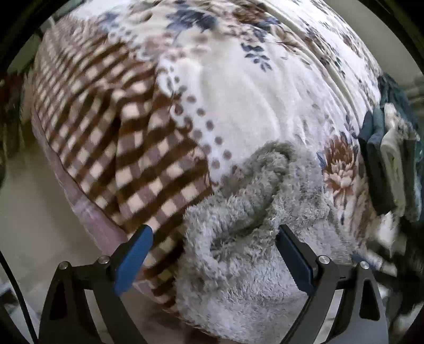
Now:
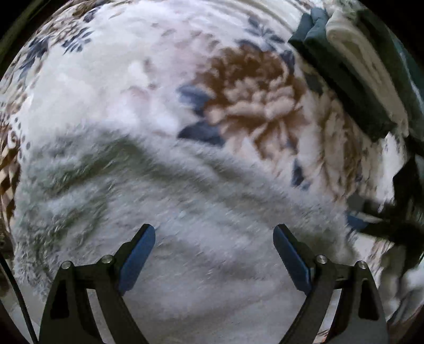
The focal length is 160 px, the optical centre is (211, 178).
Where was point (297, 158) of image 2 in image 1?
[344, 212]
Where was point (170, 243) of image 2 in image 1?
hidden
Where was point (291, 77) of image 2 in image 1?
[353, 164]
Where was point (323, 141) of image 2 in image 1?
[355, 206]
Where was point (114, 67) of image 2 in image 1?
[288, 109]
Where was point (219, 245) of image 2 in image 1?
hidden
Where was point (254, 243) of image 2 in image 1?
hidden
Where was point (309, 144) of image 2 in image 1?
[350, 206]
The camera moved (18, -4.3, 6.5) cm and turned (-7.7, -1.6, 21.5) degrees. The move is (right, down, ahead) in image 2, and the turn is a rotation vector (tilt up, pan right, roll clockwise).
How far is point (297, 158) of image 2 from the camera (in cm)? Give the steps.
Same point in image 1: (344, 212)
Lens distortion: too large to triangulate
Estimated depth: about 16.2 cm
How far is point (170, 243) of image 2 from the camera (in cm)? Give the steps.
Same point in image 1: hidden, so can't triangulate
Estimated depth: about 14.3 cm
